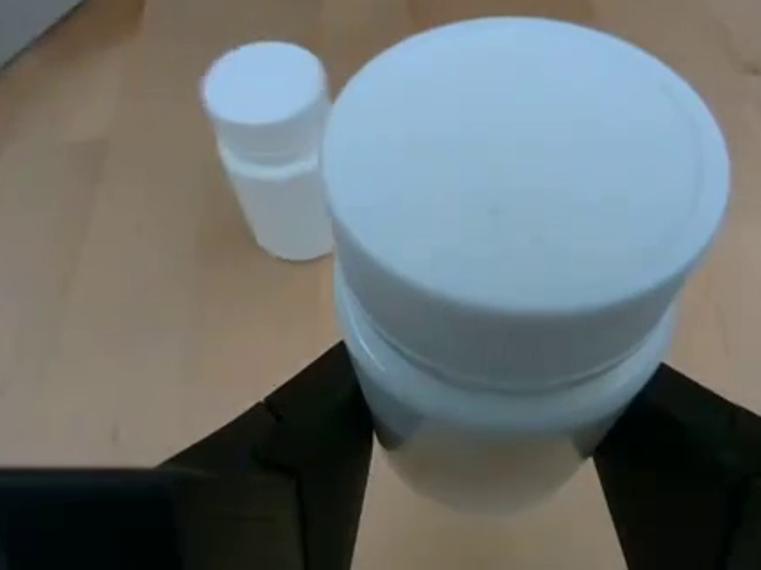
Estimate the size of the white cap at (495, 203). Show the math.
Real size ≈ 3.5 cm
Edge pixels: (329, 203), (724, 203)
Size in pixels = 724 - 329 = 395 px
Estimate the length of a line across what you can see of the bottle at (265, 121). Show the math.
Real size ≈ 7.3 cm
Edge pixels: (264, 43), (267, 251)
Size in pixels = sqrt((267 - 264)^2 + (251 - 43)^2) = 208 px
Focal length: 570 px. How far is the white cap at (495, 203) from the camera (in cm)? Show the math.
Distance from the camera = focal length * real size / size in pixels = 570 * 3.5 / 395 = 5.1 cm
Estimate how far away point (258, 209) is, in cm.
19.0
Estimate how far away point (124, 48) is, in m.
0.282
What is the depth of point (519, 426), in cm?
6.3
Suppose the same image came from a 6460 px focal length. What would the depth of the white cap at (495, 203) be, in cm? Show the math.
Distance from the camera = focal length * real size / size in pixels = 6460 * 3.5 / 395 = 57.2 cm
